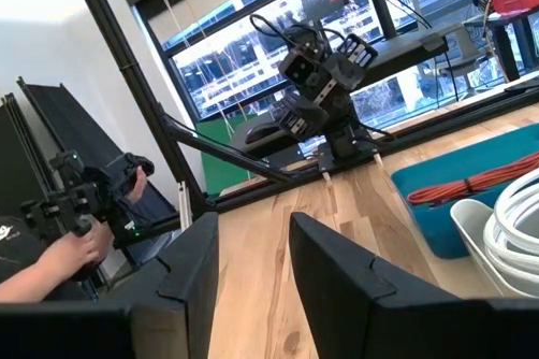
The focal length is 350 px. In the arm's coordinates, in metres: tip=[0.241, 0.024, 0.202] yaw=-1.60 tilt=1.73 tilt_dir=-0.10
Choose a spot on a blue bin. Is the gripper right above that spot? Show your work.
Blue bin: at (494, 153)
Going straight down, the gripper lands: below the picture
Gap right in the picture ≈ 0.278 m
Gap up in the picture ≈ 0.314 m
Picture right, in the arm's axes = (cos(yaw), sin(yaw)) = (cos(-1.60), sin(-1.60)) = (-0.029, -1.000)
Picture up, in the arm's axes = (-sin(yaw), cos(yaw)) = (1.000, -0.029)
Move = gap right × picture right + gap up × picture up = 0.278 × (-0.029, -1.000) + 0.314 × (1.000, -0.029) = (0.306, -0.287) m
New position = tip + move = (0.241, 0.024) + (0.306, -0.287) = (0.547, -0.263) m
Distance to move = √(0.306² + (-0.287)²) = 0.420 m
Lined up (within 0.02 m)? 0.420 ≥ 0.02, so no
